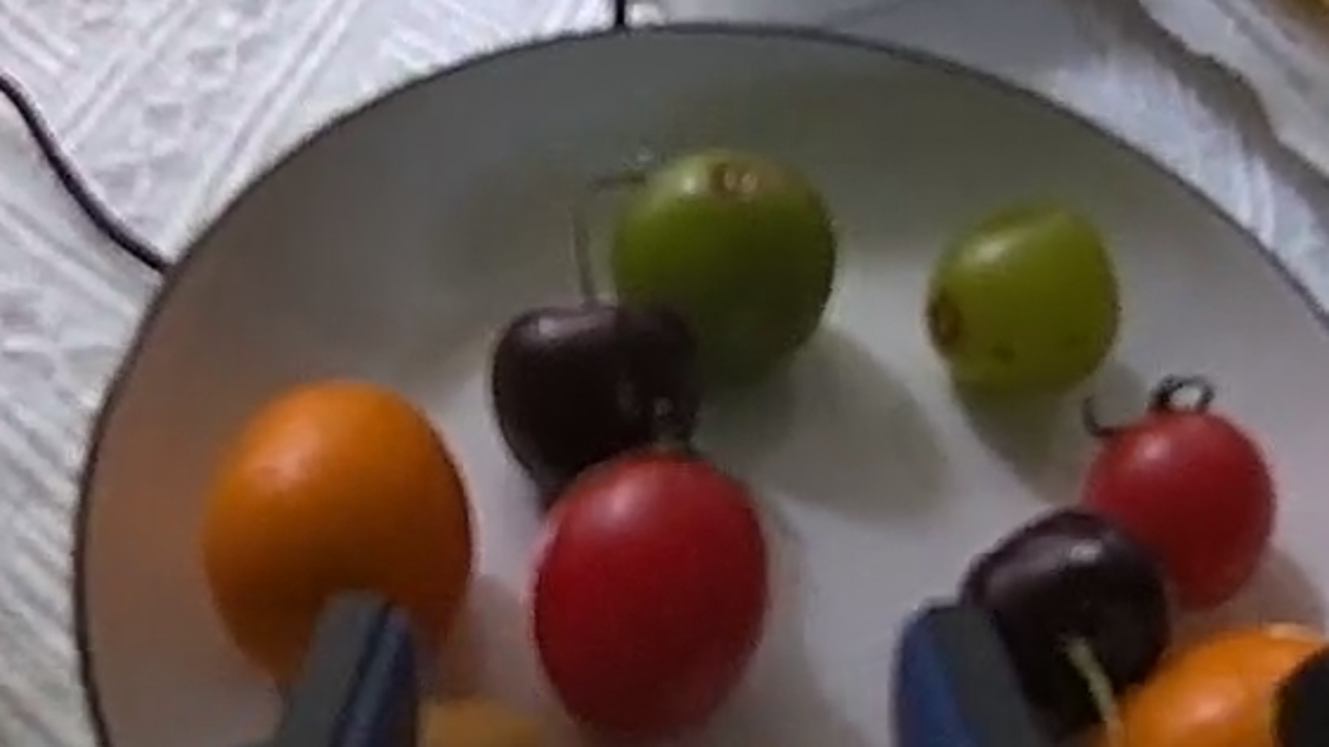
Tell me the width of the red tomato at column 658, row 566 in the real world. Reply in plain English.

Maybe 2.6 cm.

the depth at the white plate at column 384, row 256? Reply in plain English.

About 20.6 cm from the camera.

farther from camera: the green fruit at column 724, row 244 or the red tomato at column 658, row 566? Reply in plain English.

The green fruit, I'd say.

